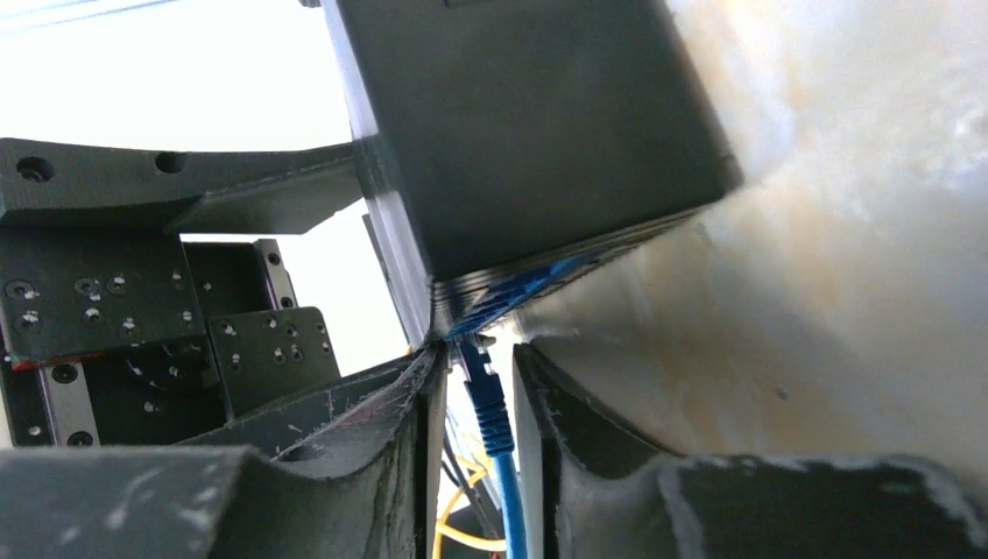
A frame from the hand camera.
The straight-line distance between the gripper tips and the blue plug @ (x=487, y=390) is 0.013 m.
